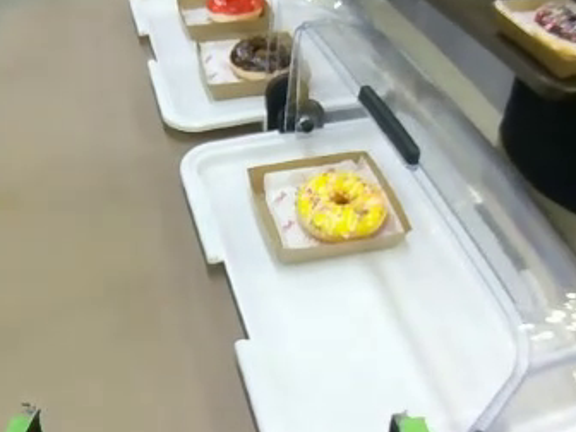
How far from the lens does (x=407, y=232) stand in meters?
0.630

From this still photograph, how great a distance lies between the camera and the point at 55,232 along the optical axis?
646 mm

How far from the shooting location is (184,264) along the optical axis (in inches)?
24.44

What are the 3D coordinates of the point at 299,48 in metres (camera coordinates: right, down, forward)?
(0.015, -0.182, 0.663)

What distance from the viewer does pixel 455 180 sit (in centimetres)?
42.4

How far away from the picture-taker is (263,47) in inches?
35.00

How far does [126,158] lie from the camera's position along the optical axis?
0.738 meters

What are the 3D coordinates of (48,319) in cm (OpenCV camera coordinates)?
(-22.9, 10.0, 56.2)

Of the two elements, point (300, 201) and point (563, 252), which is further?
point (300, 201)

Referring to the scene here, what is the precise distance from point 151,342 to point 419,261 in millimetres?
281

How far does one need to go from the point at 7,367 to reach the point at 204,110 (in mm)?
423

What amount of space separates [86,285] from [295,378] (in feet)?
0.761

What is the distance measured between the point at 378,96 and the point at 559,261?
193 mm

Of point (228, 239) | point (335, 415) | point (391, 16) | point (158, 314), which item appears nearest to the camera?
point (335, 415)

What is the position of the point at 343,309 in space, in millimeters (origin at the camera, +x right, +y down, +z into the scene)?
(54, 87, 581)

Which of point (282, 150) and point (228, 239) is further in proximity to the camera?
point (282, 150)

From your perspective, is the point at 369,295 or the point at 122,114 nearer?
the point at 369,295

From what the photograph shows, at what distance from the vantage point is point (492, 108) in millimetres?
2400

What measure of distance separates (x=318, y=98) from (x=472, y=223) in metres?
0.438

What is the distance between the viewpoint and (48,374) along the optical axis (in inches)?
20.44

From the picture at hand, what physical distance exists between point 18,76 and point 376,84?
2.042 ft

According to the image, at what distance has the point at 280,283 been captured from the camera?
600 millimetres

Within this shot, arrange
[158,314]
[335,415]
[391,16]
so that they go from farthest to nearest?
[391,16]
[158,314]
[335,415]
